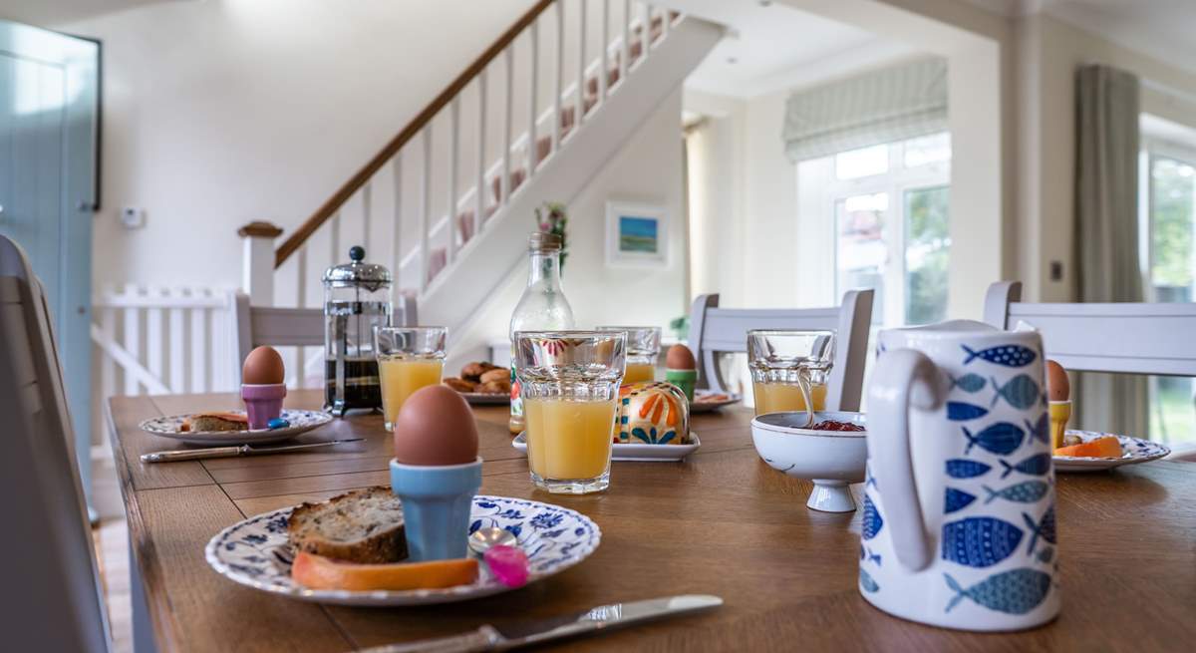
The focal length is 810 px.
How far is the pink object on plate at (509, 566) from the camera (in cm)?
45.8
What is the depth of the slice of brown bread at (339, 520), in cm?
52.7
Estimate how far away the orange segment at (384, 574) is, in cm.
44.4
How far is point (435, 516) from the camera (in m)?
0.510
